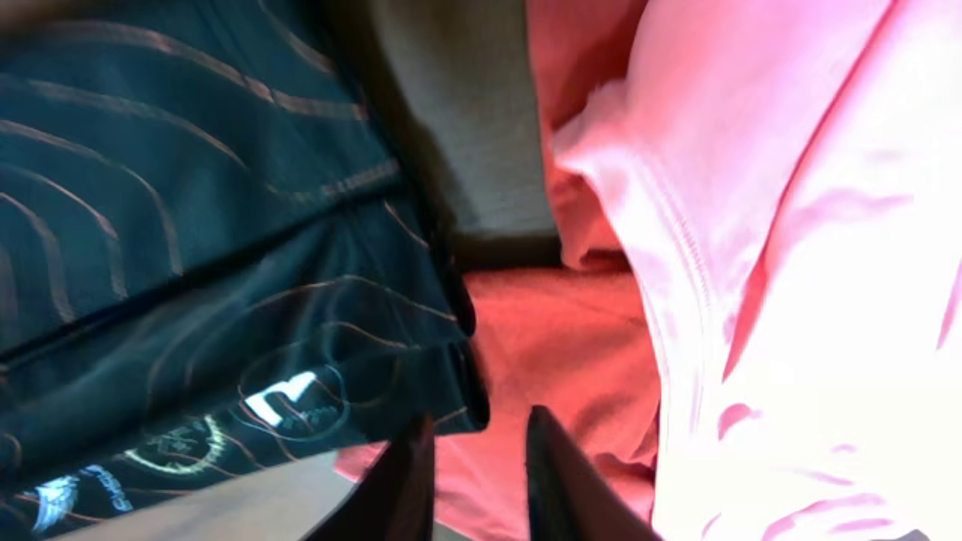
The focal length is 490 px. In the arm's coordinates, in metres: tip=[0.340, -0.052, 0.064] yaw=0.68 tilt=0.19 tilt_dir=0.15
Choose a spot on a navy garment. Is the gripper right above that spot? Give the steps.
Navy garment: pixel (238, 317)
Spot straight below the gripper: (441, 270)
Error right in the picture ≈ -0.067 m
Error up in the picture ≈ -0.016 m
Picture right, in the arm's axes = (cos(yaw), sin(yaw)) = (cos(0.68), sin(0.68)) = (0.778, 0.629)
Picture up, in the arm's axes = (-sin(yaw), cos(yaw)) = (-0.629, 0.778)
Move = error right × picture right + error up × picture up = -0.067 × (0.778, 0.629) + (-0.016) × (-0.629, 0.778) = (-0.042, -0.055) m
Target = tip + move = (0.340, -0.052) + (-0.042, -0.055) = (0.298, -0.107) m
Distance to move = √((-0.042)² + (-0.055)²) = 0.069 m
Lined up (within 0.02 m)? 0.069 ≥ 0.02, so no
